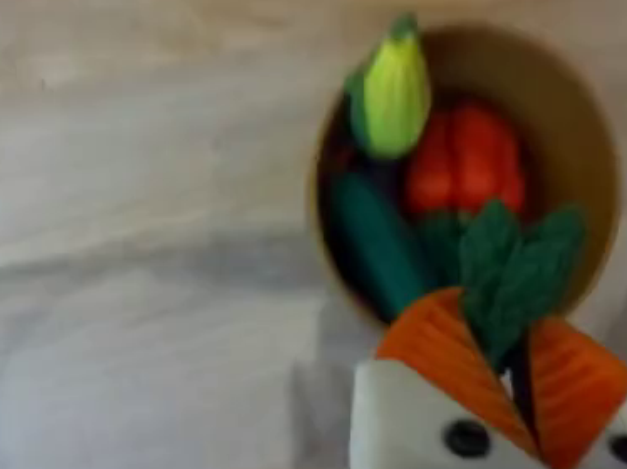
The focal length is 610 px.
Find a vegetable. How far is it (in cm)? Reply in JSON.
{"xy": [465, 171], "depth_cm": 29.4}
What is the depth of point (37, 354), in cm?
34.2
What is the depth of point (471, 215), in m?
0.301
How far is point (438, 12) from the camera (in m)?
0.365
